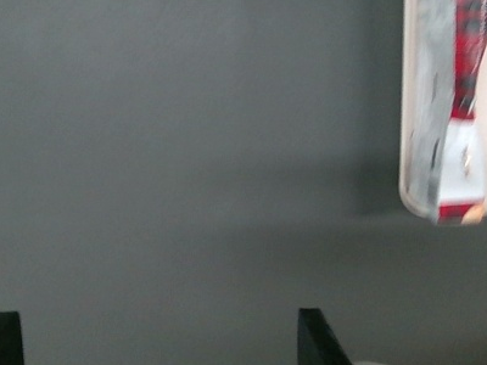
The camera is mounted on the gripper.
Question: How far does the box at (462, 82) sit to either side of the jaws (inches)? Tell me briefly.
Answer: The off-center distance of the box at (462, 82) from the gripper centerline is 9.8 inches right.

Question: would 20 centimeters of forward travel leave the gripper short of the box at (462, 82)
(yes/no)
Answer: Yes.

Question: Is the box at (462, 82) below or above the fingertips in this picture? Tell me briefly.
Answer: The box at (462, 82) appears above the fingertips in the picture.

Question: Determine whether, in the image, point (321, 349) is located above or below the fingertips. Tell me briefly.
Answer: In the image, point (321, 349) is below the fingertips.

